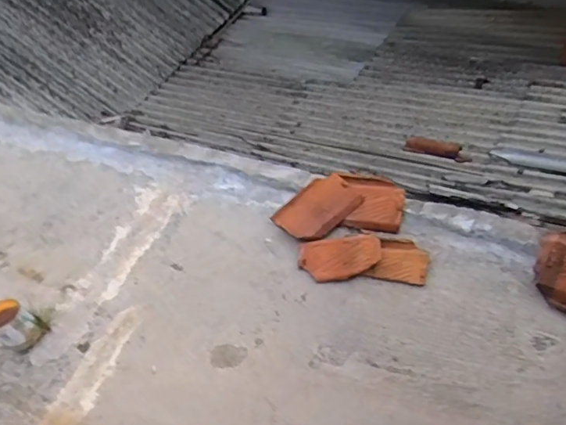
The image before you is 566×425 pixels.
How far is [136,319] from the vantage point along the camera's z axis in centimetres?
172.0

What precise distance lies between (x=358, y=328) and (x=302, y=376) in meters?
0.229

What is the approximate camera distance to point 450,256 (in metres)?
1.666

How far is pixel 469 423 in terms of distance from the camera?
1302mm

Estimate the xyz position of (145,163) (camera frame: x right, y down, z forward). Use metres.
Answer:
(-0.571, -0.197, 2.229)

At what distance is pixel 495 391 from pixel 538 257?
1.585ft

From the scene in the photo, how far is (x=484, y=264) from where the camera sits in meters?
1.636

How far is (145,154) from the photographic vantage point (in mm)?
2256

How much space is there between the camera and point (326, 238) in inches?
71.28

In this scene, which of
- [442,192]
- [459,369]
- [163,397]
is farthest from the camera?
[442,192]

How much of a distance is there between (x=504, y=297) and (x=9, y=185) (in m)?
2.019

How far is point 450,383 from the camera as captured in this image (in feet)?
4.529

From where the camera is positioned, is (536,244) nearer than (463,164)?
Yes

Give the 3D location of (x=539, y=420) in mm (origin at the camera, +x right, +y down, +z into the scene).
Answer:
(697, 564, 1265)

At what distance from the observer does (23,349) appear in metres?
1.728

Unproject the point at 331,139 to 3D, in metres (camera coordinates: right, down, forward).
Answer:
(0.280, -0.408, 2.908)

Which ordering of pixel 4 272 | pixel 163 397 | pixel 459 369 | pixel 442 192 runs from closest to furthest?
pixel 459 369
pixel 163 397
pixel 4 272
pixel 442 192

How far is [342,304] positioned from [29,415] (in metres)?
1.017

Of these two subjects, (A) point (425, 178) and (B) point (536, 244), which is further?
(A) point (425, 178)

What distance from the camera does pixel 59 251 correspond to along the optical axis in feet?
6.548

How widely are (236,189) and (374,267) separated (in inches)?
26.79

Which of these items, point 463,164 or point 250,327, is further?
point 463,164

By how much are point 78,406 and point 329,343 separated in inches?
30.92
